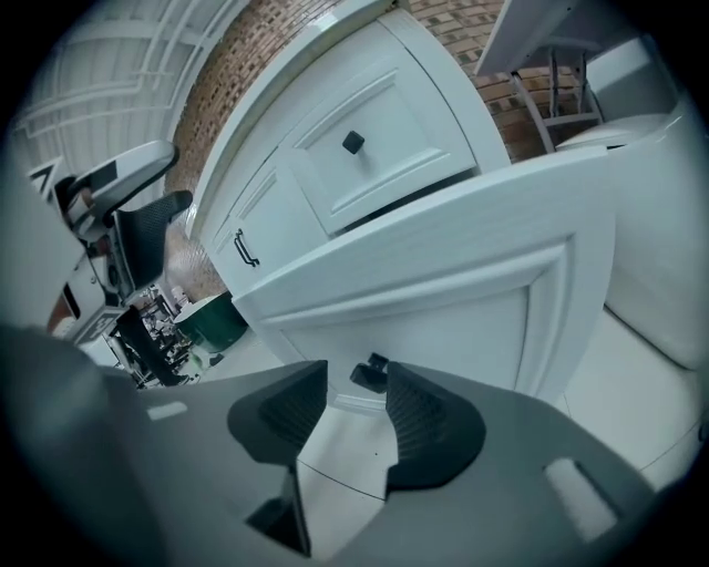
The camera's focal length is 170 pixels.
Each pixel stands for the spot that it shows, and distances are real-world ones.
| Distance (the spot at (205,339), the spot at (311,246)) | 197.7cm. |
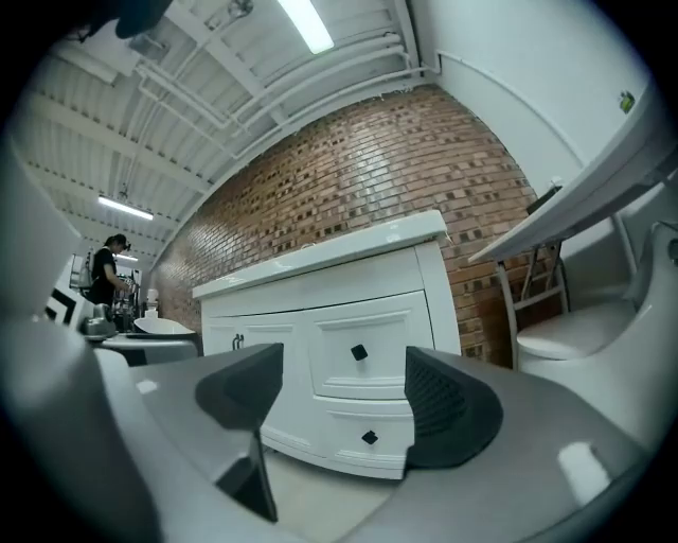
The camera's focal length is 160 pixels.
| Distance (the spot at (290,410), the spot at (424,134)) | 152.1cm. |
